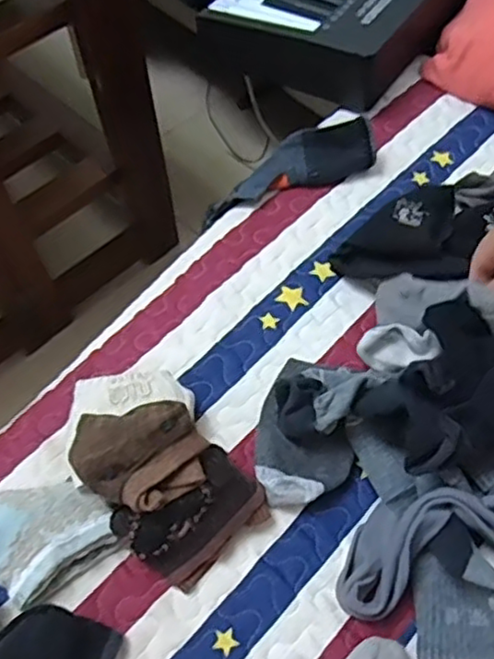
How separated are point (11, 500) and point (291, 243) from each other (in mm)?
315

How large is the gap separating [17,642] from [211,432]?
19.2 centimetres

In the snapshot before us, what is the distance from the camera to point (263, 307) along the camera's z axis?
1.876ft

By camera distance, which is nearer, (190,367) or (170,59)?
(190,367)

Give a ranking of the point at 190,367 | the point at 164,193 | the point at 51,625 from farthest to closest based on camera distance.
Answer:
the point at 164,193 > the point at 190,367 > the point at 51,625

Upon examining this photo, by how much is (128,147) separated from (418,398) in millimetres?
669

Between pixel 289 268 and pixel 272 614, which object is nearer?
pixel 272 614

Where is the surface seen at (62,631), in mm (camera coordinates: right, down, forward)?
(-117, 193, 424)

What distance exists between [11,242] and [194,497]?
581 mm

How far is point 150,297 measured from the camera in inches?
23.37

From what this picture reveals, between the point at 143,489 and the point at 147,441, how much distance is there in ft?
0.103

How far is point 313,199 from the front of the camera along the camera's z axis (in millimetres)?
634

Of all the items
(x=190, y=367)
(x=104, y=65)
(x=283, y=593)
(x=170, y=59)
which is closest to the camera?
(x=283, y=593)

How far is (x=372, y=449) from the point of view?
0.491 metres

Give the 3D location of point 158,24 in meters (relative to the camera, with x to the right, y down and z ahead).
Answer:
(-0.149, -0.521, 1.186)

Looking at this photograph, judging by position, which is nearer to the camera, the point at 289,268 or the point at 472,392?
the point at 472,392

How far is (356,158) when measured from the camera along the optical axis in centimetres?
63.8

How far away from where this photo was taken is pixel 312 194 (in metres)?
0.635

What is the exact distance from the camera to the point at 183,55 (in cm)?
122.4

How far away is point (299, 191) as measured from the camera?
0.637m

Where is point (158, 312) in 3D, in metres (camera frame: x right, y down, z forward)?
(-0.074, -0.013, 0.579)

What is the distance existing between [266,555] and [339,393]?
0.428 ft

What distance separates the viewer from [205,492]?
453 millimetres
